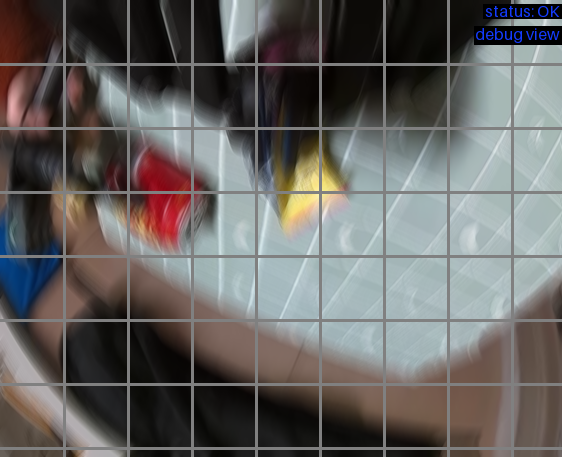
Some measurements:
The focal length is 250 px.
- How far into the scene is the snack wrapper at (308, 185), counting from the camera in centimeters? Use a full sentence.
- From the viewpoint of this photo, the snack wrapper at (308, 185) is 14 centimetres away.
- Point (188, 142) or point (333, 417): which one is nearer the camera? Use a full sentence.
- Point (188, 142) and point (333, 417) differ in depth, and the closer of them is point (188, 142).
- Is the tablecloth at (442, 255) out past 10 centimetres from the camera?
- Yep.
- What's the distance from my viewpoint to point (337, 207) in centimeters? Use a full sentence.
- The distance from the camera to point (337, 207) is 19 centimetres.
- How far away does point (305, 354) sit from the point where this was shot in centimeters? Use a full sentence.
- The range from the camera to point (305, 354) is 35 centimetres.
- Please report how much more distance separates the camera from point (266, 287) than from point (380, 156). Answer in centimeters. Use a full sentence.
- Behind point (380, 156), at a greater camera distance, sits point (266, 287), by 15 centimetres.
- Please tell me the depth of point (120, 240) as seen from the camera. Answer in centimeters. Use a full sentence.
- From the look of it, point (120, 240) is 38 centimetres from the camera.
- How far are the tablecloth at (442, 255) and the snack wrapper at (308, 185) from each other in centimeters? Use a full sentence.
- Measured in 3D, the distance from the tablecloth at (442, 255) to the snack wrapper at (308, 185) is 13 centimetres.
